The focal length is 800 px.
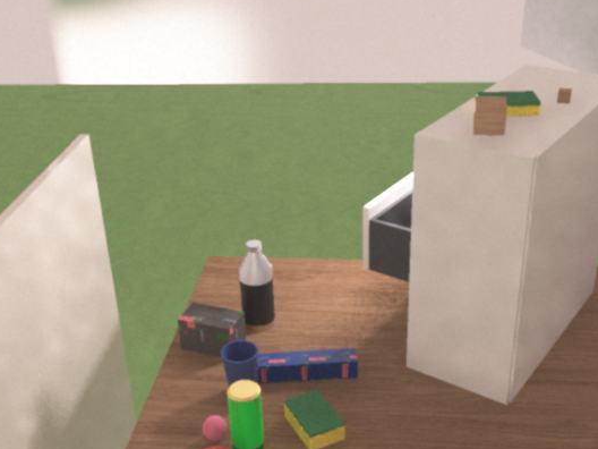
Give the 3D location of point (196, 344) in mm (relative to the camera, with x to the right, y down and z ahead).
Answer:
(-204, 238, 1580)

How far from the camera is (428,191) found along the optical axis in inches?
52.86

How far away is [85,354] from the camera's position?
1.848 meters

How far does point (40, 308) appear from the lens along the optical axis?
1602 mm

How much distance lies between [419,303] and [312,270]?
460 mm

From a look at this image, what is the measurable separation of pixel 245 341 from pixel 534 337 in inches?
20.59

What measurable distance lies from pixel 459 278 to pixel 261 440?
0.433m

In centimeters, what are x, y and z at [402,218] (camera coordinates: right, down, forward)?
(20.4, -1.2, 157.4)

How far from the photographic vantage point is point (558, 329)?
1582 mm

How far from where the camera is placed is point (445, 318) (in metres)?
1.426

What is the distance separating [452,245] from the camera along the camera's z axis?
1.357 meters

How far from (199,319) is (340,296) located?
347 mm

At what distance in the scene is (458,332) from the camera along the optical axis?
1.422 m

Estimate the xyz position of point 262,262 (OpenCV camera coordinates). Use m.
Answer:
(-0.074, 0.076, 1.593)

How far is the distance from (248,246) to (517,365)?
1.813 feet

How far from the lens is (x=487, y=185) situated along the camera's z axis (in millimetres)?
1273

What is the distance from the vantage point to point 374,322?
65.55 inches

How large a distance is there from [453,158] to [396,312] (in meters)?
0.503
